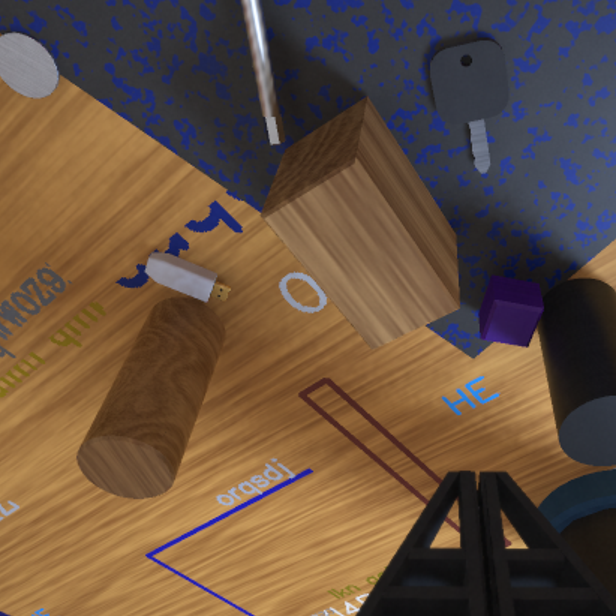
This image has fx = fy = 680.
[request] How much lateral travel brings the tool tip in line with the block at pixel 510,310?
(a) left: 1.2 inches
(b) right: 1.2 inches
[reply] (b) right: 1.2 inches
[request] Please estimate how far the key lies ahead of the gripper tips along its pointing axis.
(a) 7.1 inches
(b) 4.1 inches
(c) 12.1 inches
(d) 2.4 inches
[reply] (a) 7.1 inches
[request] distance gripper fingertips→the cylinder at pixel 595,375?
(a) 6.2 inches
(b) 2.9 inches
[reply] (a) 6.2 inches
[request] Quick one: fingertip distance to the coin?
(a) 9.2 inches
(b) 16.3 inches
[reply] (a) 9.2 inches
[request] What lateral offset separates the cylinder at pixel 153,402 from the gripper's fingertips?
(a) left: 4.2 inches
(b) right: 4.2 inches
[reply] (a) left: 4.2 inches
[request] How big is the sideways gap from the hand to the block at pixel 364,227, and which way?
(a) left: 1.0 inches
(b) right: 1.0 inches
[reply] (a) left: 1.0 inches
[request] How far forward is the cylinder at pixel 153,402, measured from the fingertips along where the gripper points?
(a) 2.6 inches
(b) 16.3 inches
(c) 4.8 inches
(d) 8.8 inches
[reply] (c) 4.8 inches
